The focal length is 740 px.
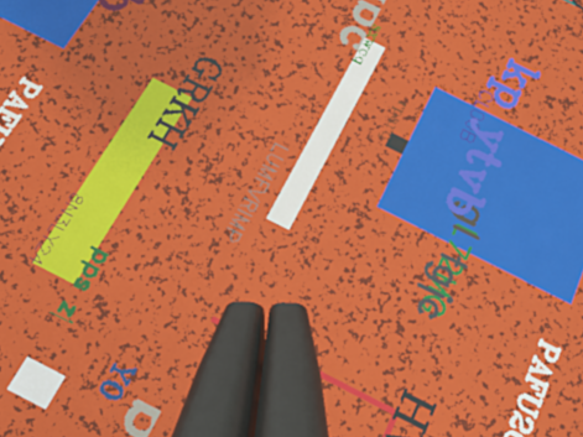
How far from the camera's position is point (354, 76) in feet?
0.689

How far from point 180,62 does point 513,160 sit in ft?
0.320

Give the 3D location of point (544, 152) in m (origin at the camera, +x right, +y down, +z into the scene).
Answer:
(0.072, -0.019, 0.208)

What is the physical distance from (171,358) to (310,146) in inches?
2.65

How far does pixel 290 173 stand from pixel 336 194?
0.014 m

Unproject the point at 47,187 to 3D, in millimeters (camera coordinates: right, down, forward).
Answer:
(-63, -8, 190)

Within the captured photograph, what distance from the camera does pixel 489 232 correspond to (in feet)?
0.653

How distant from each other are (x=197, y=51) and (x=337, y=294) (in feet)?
0.258

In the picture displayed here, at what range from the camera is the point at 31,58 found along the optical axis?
20.1 centimetres

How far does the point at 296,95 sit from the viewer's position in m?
0.206

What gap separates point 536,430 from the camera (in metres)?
0.183

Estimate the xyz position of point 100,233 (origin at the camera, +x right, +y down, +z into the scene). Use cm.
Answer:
(-4.8, 0.4, 18.8)

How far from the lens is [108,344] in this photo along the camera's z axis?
179 mm

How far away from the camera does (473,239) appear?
0.198 meters

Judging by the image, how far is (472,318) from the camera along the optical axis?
0.626 ft

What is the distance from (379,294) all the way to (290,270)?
0.078 ft

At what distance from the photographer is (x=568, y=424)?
184 mm
